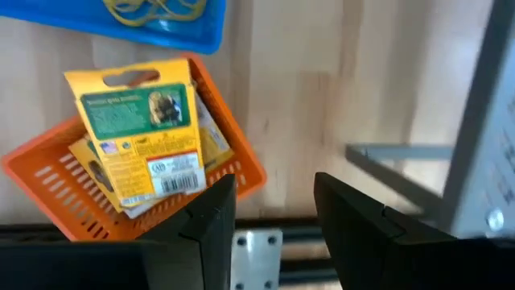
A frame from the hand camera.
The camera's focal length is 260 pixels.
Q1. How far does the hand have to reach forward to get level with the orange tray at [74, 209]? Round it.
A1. 8 cm

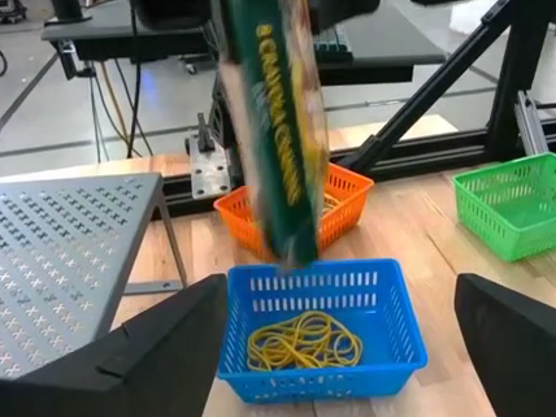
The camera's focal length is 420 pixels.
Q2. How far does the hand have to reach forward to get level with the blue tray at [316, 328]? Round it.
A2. 22 cm

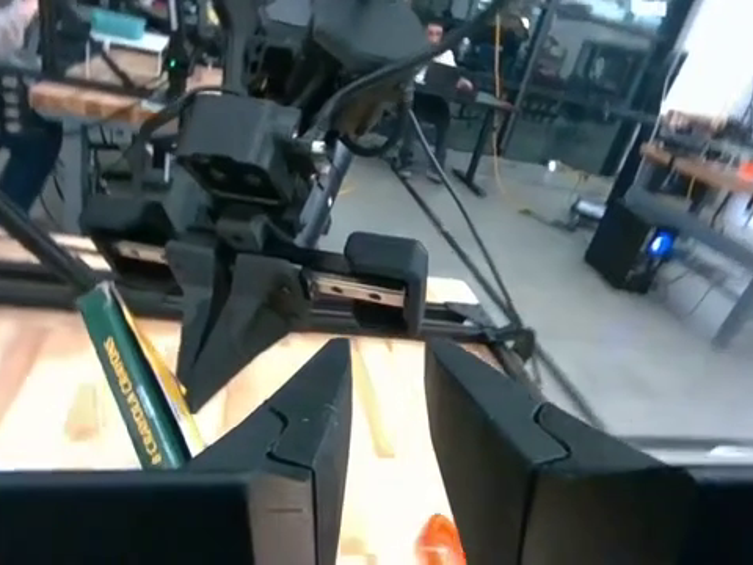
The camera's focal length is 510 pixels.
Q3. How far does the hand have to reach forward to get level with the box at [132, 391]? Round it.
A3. 3 cm

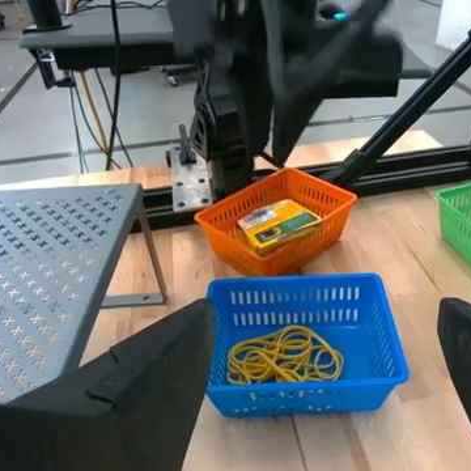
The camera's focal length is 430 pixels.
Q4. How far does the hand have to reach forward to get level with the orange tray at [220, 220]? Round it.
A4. 36 cm

